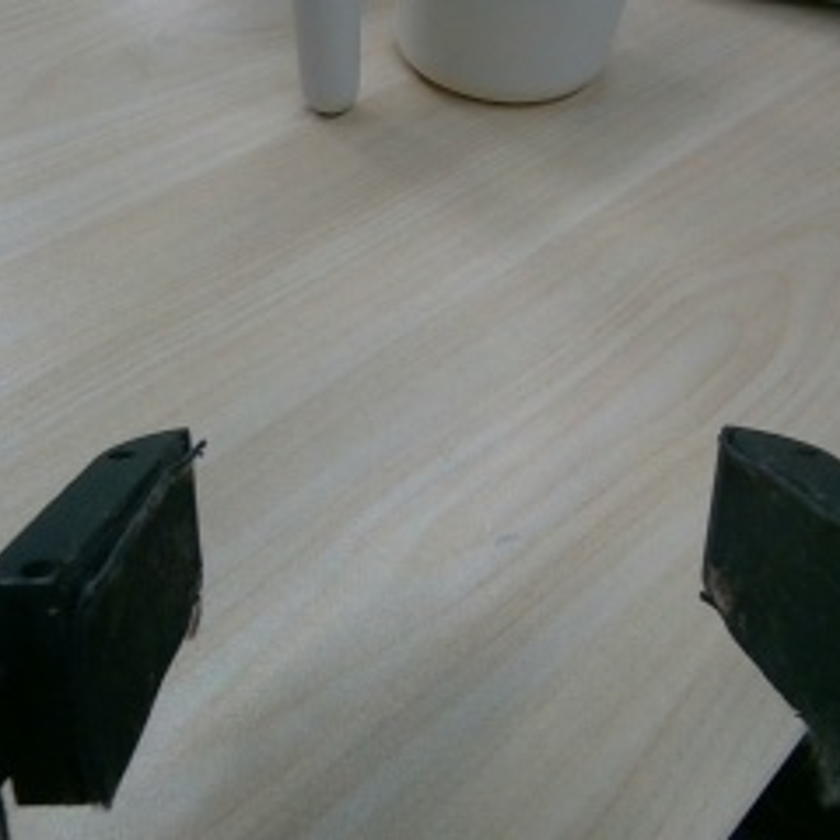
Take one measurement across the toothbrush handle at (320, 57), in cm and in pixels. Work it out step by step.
Actual span ≈ 1.7 cm
Endpoints: (299, 57), (358, 57)
Span in the image = 358 - 299 = 59 px
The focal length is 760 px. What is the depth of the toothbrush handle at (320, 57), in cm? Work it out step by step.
Depth = focal length × actual span / span in the image = 760 × 1.7 / 59 = 21.9 cm
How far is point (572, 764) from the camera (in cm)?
12.4
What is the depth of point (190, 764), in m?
0.12
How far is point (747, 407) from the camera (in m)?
0.17
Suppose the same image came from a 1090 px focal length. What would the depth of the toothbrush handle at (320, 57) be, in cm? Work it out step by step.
Depth = focal length × actual span / span in the image = 1090 × 1.7 / 59 = 31.4 cm
